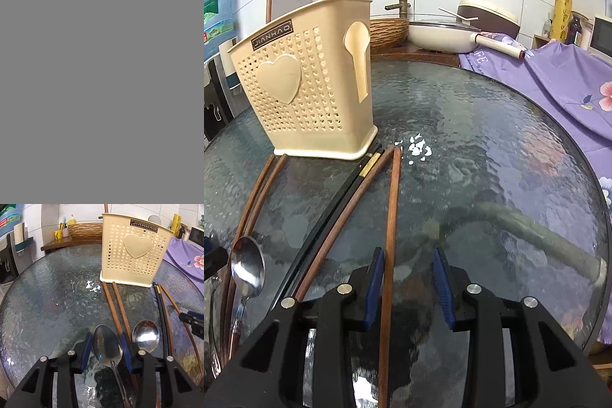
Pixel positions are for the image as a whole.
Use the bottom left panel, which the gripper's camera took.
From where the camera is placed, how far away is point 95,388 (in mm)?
87

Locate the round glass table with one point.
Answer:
(45,301)

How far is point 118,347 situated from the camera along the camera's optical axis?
0.11 meters

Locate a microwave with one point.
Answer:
(201, 237)

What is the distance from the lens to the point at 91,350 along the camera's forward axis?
0.12 m

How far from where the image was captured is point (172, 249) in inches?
23.09

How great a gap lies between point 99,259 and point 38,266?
0.799 feet

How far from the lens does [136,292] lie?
0.686 feet

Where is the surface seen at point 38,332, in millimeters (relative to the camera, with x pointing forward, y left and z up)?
(133, 108, -43)

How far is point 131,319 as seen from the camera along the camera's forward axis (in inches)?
6.29

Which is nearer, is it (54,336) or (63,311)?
(54,336)

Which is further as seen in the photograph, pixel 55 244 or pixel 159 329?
pixel 55 244

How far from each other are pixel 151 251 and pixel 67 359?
21.5 cm

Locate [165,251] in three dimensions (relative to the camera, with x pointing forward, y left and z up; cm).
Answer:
(14.3, -12.8, 11.5)

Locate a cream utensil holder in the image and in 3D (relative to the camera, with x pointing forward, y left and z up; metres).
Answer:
(132, 251), at (0.157, -0.058, 0.106)

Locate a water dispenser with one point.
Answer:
[2,256]

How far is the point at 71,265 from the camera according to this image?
288 mm

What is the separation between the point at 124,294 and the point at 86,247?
0.41m

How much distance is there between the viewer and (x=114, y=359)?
0.10 m

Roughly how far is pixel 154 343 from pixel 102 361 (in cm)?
7.6

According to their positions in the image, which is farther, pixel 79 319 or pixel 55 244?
pixel 55 244
